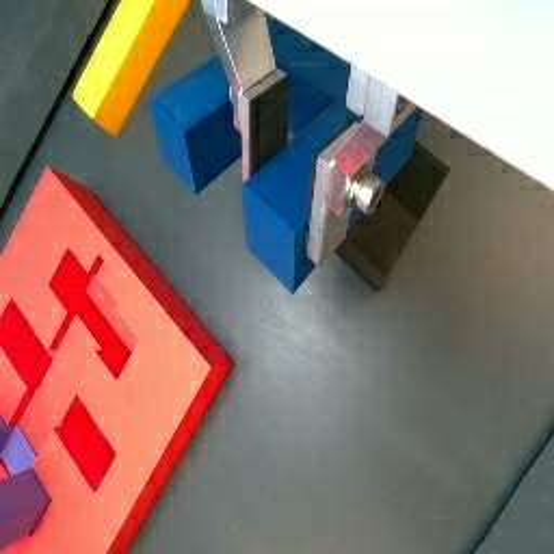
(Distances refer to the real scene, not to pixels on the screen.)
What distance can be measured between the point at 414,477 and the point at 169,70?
0.383m

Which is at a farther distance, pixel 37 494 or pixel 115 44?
pixel 115 44

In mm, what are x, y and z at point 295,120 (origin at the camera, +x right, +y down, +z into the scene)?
(16, -76, 216)

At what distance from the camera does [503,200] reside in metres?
0.275

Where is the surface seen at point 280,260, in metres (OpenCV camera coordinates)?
(0.004, -0.006, 0.154)

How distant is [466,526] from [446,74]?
289 millimetres

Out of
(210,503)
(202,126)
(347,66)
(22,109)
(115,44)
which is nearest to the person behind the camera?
(202,126)

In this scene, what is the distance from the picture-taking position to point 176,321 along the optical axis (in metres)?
0.289

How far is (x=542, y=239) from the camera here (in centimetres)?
26.6

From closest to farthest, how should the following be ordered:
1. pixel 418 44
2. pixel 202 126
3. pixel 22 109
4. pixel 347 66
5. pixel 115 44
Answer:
1. pixel 418 44
2. pixel 202 126
3. pixel 347 66
4. pixel 115 44
5. pixel 22 109

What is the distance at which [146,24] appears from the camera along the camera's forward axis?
0.342 meters

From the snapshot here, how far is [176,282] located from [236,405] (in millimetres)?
111

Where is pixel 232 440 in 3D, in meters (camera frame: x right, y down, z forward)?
(-0.035, 0.113, 0.316)

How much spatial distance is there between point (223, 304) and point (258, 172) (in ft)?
0.615

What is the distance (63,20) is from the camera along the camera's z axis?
1.242 feet

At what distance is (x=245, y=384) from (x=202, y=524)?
0.107 metres

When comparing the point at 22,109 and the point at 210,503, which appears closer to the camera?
the point at 210,503

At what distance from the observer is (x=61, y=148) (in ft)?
1.311

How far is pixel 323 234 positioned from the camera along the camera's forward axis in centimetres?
13.2

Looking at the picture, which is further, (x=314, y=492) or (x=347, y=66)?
(x=314, y=492)

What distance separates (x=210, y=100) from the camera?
7.24 inches

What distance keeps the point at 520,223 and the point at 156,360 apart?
309 millimetres

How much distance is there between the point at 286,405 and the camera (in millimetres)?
306
